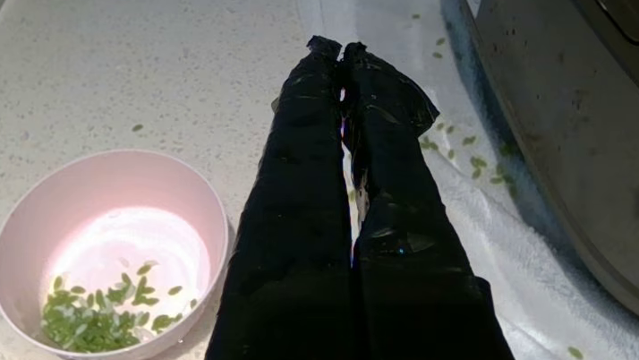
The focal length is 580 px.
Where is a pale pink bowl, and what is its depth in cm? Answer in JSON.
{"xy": [124, 210], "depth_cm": 35.0}
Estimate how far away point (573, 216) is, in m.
0.30
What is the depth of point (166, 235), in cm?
34.7
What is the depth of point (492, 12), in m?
0.35
